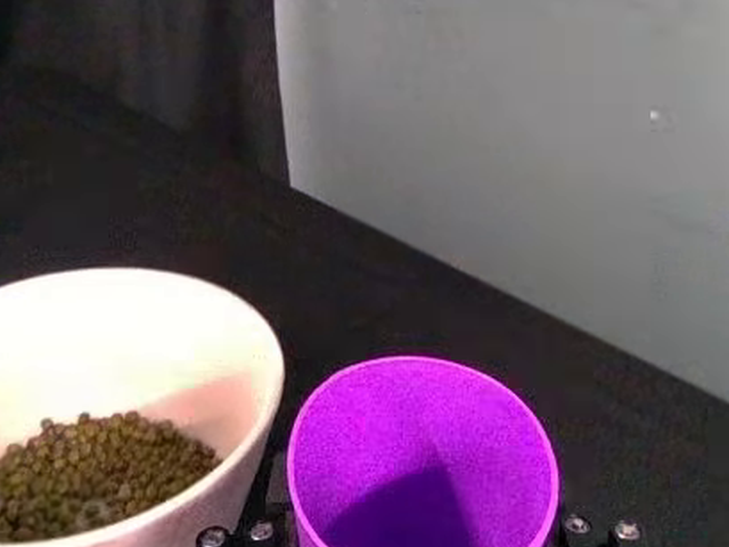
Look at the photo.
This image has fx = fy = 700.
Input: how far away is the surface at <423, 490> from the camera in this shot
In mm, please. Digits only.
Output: 170
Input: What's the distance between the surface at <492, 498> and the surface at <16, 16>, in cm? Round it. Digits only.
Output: 83
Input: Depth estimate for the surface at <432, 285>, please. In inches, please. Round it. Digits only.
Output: 17
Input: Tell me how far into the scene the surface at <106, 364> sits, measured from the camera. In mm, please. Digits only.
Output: 291
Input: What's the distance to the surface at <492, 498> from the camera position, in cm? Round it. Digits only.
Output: 16
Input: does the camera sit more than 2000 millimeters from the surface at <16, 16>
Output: No
